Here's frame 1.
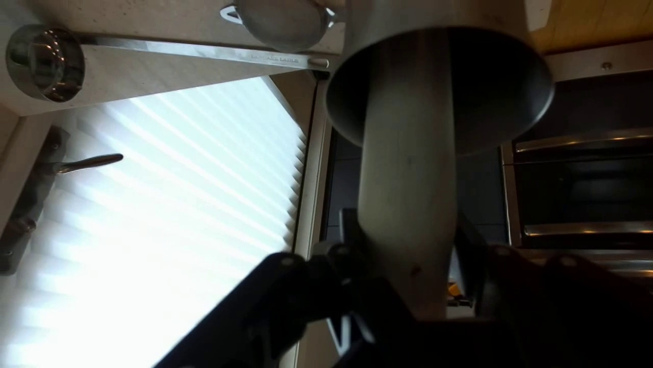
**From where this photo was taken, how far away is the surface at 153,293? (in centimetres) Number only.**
77.6

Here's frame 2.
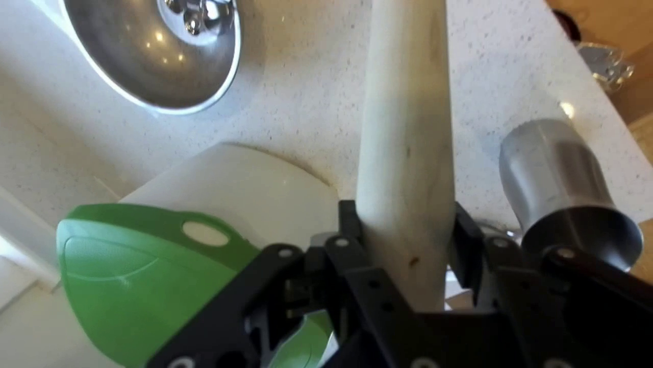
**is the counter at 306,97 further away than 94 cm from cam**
no

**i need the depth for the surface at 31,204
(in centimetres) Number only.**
72.1

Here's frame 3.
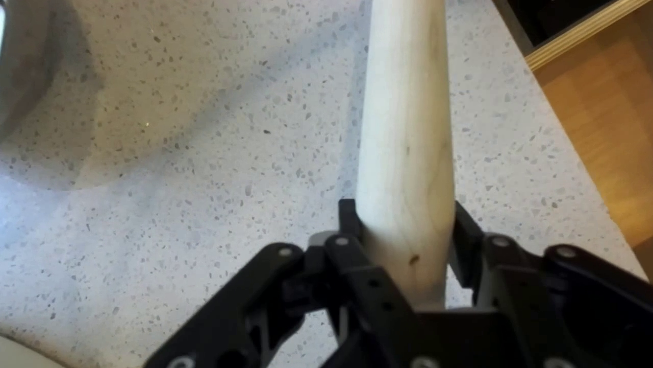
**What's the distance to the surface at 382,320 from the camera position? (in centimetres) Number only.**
8.3

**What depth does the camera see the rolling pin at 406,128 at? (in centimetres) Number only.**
15.6

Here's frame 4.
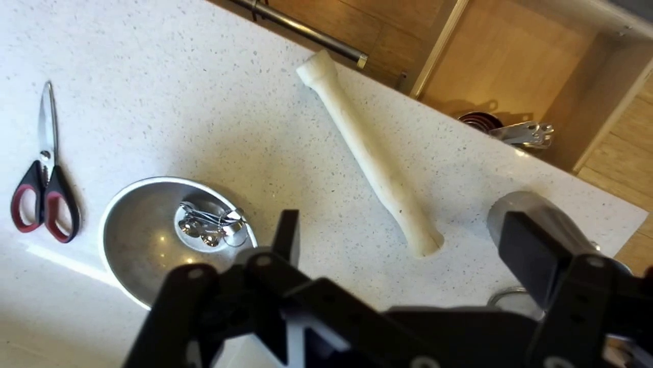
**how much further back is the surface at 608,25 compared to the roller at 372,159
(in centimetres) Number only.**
7.8

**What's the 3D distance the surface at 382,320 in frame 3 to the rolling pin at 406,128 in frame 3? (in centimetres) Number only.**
9.3

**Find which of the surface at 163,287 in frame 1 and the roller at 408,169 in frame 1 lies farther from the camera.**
surface at 163,287 in frame 1

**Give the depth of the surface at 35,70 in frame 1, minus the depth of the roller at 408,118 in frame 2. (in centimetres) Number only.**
17.4

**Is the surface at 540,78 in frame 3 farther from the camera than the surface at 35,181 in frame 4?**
no

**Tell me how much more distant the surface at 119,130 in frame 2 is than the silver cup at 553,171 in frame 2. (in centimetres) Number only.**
22.3

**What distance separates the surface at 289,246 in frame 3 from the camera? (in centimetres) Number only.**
12.2

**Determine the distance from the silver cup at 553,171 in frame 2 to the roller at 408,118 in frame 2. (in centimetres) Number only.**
25.1

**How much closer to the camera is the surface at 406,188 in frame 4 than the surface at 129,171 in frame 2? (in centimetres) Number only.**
15.5

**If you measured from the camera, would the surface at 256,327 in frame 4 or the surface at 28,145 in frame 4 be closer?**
surface at 256,327 in frame 4

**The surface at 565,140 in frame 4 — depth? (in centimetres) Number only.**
55.0

